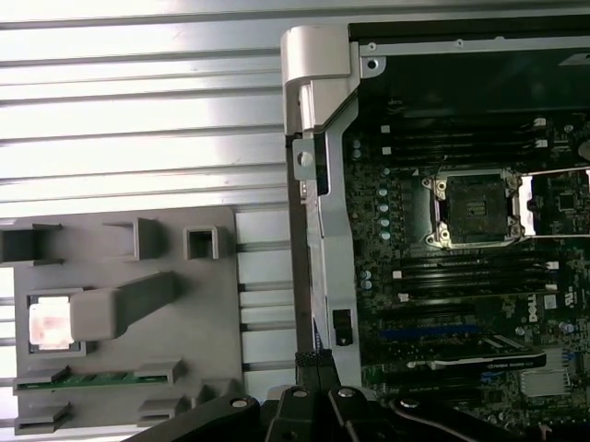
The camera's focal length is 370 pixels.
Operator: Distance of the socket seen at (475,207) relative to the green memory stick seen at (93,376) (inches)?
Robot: around 15.7 in
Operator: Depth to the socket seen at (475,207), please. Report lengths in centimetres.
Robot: around 35.1 cm
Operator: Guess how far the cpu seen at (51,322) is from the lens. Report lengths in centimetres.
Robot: around 34.1 cm
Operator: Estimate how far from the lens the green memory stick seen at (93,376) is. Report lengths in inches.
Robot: around 13.6 in
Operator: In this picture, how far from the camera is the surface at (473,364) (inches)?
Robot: around 10.9 in
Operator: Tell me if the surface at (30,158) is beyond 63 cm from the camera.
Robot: no
